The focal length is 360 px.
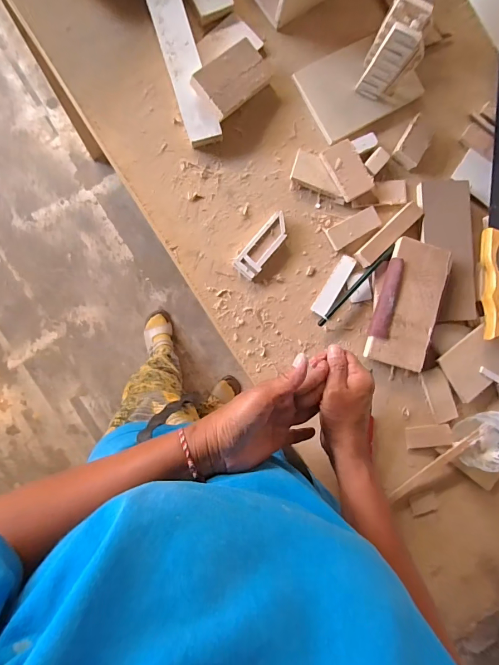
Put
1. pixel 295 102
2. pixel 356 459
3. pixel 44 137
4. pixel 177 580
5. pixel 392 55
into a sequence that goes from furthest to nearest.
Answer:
pixel 44 137 → pixel 295 102 → pixel 392 55 → pixel 356 459 → pixel 177 580

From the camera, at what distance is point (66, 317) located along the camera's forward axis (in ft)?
3.936

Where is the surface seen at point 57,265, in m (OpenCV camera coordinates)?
(-0.647, -0.225, 1.226)

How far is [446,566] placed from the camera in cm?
47.5

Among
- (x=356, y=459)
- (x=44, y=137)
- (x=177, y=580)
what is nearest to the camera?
(x=177, y=580)

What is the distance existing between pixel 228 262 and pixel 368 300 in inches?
7.29

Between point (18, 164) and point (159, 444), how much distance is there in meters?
1.312

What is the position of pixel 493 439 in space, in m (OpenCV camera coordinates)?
(0.317, 0.139, 0.472)

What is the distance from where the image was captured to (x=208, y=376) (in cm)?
125.9

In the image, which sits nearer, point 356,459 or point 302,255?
point 356,459

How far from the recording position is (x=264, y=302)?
1.480 ft

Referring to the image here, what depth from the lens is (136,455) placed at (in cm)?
28.3

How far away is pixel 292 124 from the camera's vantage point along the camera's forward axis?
46.0cm

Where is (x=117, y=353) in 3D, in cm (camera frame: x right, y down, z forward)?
(-44.4, 7.2, 122.0)

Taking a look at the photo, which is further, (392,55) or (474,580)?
(474,580)

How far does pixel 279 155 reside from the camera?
458 millimetres

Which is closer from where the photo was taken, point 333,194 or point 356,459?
point 356,459

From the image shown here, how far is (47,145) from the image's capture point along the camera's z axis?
47.64 inches

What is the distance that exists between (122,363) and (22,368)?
321 mm

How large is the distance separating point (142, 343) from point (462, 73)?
1059 mm

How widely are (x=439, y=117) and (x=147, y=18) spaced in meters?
0.387

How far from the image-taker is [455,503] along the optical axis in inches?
18.82

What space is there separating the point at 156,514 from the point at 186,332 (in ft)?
3.467
